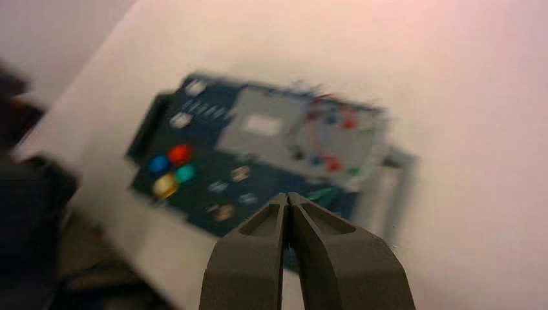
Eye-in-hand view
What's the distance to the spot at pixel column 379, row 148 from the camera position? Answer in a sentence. The spot at pixel column 379, row 148 lies at roughly 0.323 metres from the camera.
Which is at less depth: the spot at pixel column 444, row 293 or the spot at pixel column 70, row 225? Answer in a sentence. Between the spot at pixel column 70, row 225 and the spot at pixel column 444, row 293, the nearer to the camera turns out to be the spot at pixel column 444, row 293.
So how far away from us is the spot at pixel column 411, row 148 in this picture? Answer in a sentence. The estimated depth of the spot at pixel column 411, row 148 from the camera is 0.396 metres.
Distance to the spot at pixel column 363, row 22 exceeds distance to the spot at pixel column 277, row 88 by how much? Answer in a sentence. In this image, the spot at pixel column 363, row 22 is behind the spot at pixel column 277, row 88 by roughly 0.103 metres.
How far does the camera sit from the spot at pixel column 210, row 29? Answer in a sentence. The estimated depth of the spot at pixel column 210, row 29 from the camera is 0.594 metres.
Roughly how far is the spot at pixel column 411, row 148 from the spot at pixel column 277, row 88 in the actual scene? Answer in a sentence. From the spot at pixel column 411, row 148 to the spot at pixel column 277, row 88 it is 0.212 metres.
